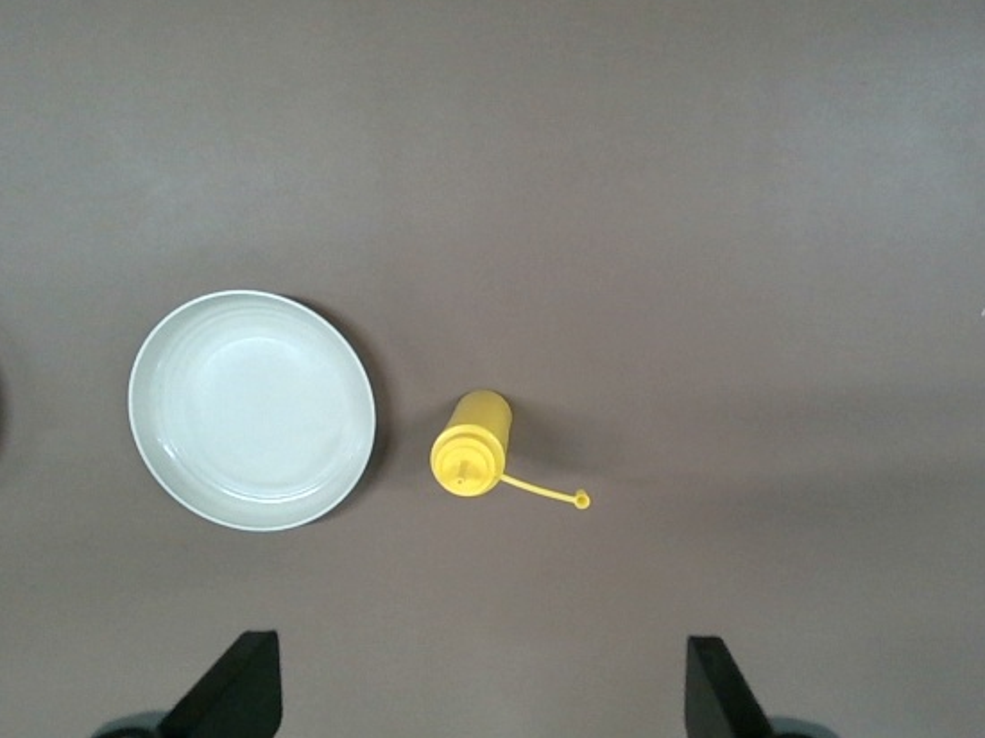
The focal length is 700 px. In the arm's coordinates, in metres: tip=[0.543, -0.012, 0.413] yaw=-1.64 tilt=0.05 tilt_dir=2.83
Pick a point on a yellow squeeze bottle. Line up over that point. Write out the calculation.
Yellow squeeze bottle: at (468, 454)
Spot straight below the gripper: (522, 387)
Offset right in the image ~ -0.031 m
Offset up in the image ~ -0.018 m
Image right, in the arm's axes = (cos(yaw), sin(yaw)) = (cos(-1.64), sin(-1.64)) = (-0.069, -0.998)
Image up, in the arm's axes = (-sin(yaw), cos(yaw)) = (0.998, -0.069)
Move = offset right * image right + offset up * image up = -0.031 * (-0.069, -0.998) + (-0.018) * (0.998, -0.069) = (-0.016, 0.032) m
Target = tip + move = (0.543, -0.012) + (-0.016, 0.032) = (0.527, 0.020) m
Length of the move = sqrt((-0.016)**2 + 0.032**2) = 0.036 m
Lined up before the move (within 0.02 m)? 0.036 >= 0.02, so no
